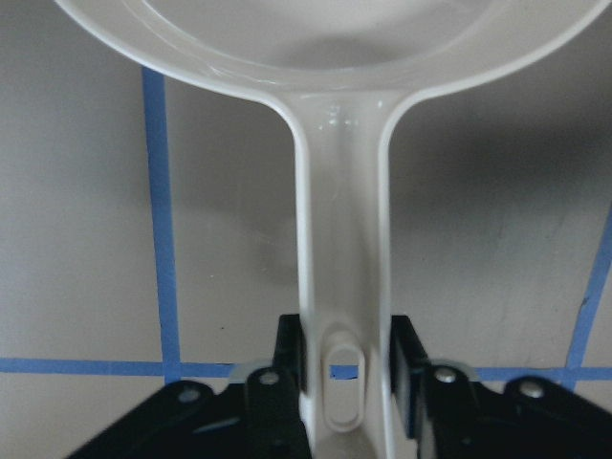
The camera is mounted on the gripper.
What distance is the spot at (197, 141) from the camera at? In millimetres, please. 215 mm
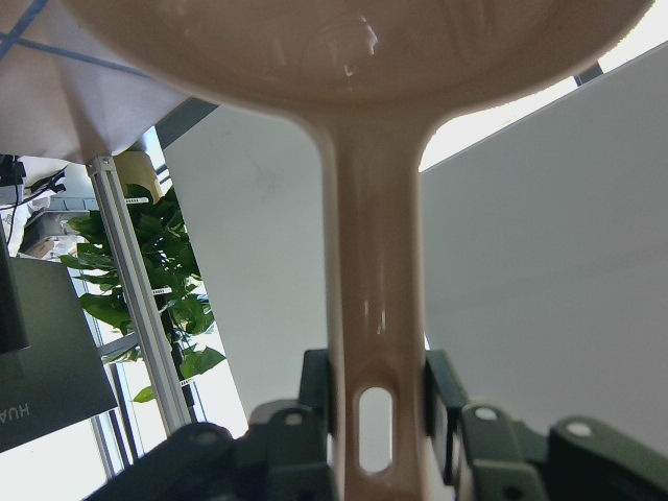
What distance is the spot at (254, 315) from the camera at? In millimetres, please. 1974 mm
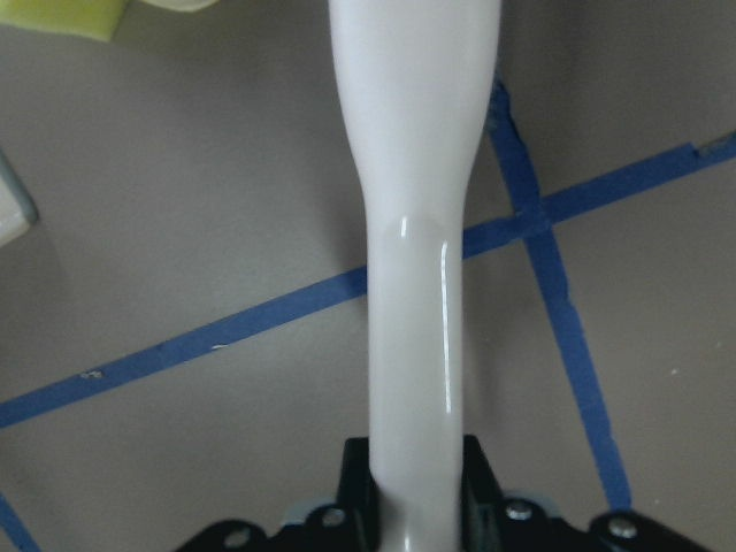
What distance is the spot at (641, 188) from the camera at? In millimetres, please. 173 mm
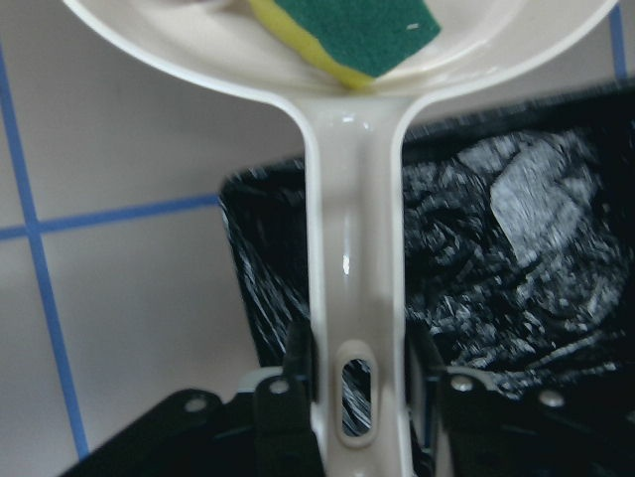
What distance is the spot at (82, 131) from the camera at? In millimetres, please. 347 mm
